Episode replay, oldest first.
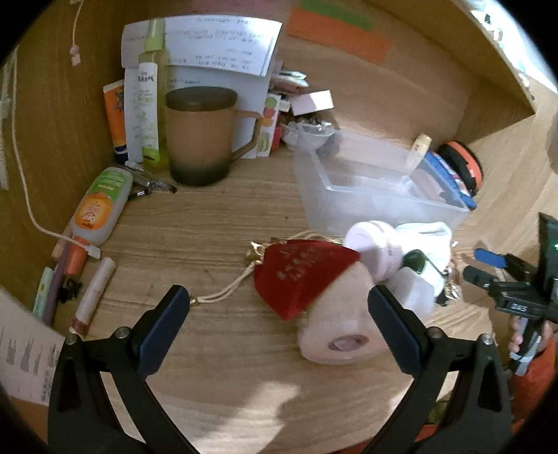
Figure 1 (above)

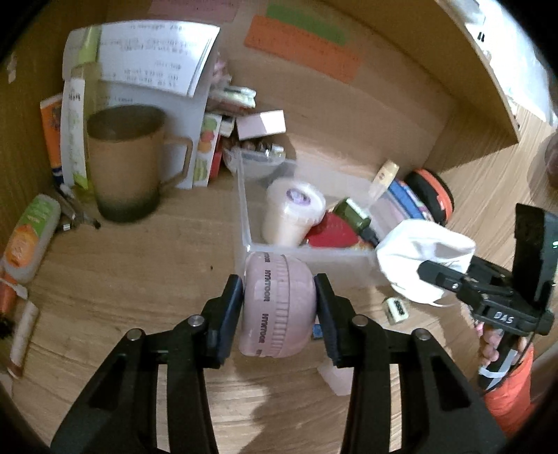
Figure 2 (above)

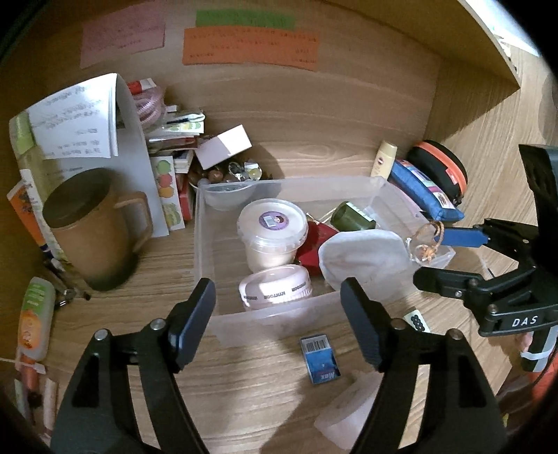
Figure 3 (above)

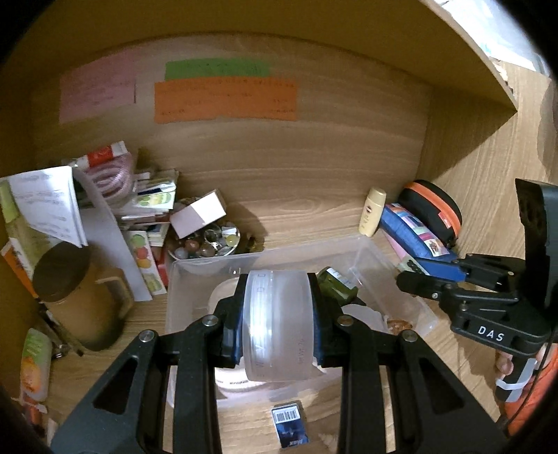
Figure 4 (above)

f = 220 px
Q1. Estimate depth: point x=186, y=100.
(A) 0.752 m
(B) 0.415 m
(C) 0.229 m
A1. (C)

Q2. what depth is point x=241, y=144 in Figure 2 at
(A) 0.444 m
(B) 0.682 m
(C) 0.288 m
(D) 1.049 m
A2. (C)

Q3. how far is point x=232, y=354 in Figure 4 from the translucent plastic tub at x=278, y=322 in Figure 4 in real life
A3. 0.023 m

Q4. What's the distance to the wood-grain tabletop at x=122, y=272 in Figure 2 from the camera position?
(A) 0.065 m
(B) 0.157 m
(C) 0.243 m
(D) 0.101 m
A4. (B)

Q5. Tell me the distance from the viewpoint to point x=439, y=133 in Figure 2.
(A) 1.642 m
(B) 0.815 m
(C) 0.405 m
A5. (C)

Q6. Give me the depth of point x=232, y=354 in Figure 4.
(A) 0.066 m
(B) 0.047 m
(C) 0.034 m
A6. (A)

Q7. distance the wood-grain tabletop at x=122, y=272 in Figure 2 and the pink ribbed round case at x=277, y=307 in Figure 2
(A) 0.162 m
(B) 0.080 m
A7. (A)

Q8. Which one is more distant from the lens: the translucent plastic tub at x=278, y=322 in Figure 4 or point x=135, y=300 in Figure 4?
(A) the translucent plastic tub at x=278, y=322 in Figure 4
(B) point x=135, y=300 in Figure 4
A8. (B)

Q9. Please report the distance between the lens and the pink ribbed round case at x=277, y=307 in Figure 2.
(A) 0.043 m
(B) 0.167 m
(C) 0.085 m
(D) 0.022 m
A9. (C)

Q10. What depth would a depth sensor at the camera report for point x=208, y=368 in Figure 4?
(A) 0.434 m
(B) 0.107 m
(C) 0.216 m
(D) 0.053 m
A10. (D)

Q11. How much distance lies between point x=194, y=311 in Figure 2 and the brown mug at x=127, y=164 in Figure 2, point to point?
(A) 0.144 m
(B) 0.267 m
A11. (A)

